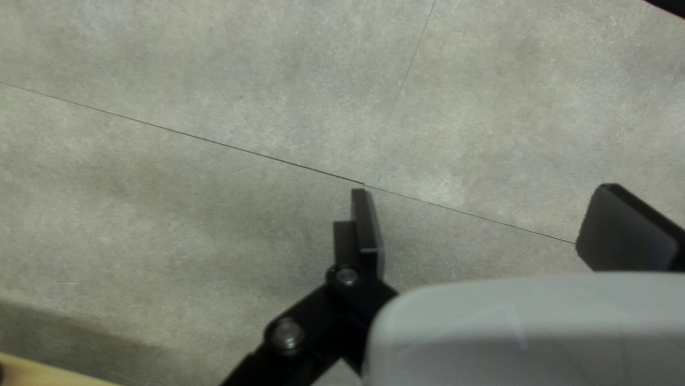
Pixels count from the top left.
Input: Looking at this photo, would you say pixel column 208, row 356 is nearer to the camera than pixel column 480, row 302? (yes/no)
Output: No.
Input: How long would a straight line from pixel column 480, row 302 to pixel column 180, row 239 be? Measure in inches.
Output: My estimate is 10.3 in.
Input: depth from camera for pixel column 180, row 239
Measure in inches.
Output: Roughly 11.4 in from the viewpoint.
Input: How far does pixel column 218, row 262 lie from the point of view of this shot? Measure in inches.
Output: Depth: 11.9 in.
